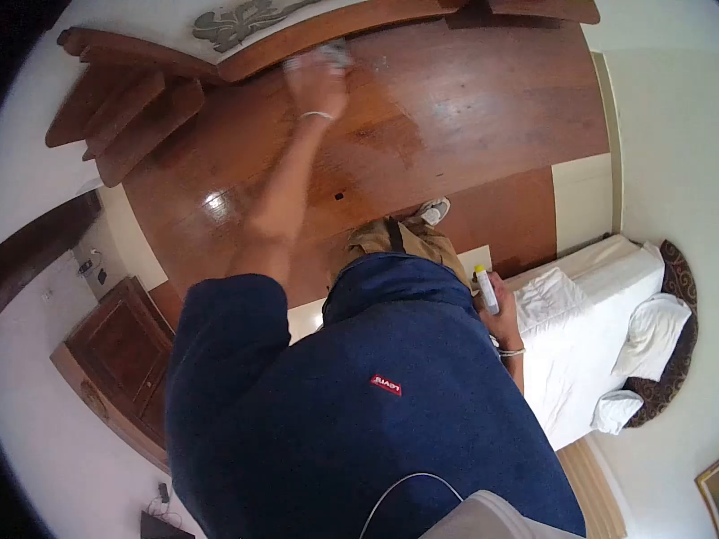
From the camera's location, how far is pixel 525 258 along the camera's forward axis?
1.37m

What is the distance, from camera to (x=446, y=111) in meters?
0.48

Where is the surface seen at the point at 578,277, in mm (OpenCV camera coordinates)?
(1033, 29, 1018)

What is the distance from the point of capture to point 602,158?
1.10 meters

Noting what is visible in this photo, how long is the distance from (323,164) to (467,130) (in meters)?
0.31

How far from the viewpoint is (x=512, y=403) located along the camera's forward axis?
22.8 centimetres

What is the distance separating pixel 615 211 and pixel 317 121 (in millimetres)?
1945

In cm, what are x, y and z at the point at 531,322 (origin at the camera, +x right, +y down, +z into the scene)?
(70.0, 21.8, 96.3)

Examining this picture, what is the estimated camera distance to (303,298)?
1.21 metres

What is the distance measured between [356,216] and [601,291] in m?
1.17

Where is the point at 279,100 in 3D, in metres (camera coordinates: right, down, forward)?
(-0.168, -0.335, 0.463)

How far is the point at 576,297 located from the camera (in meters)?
0.96

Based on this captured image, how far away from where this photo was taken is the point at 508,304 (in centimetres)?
43.9

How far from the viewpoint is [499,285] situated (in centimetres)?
45.7

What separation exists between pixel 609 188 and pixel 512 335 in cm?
165.4

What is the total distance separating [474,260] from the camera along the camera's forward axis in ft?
4.83
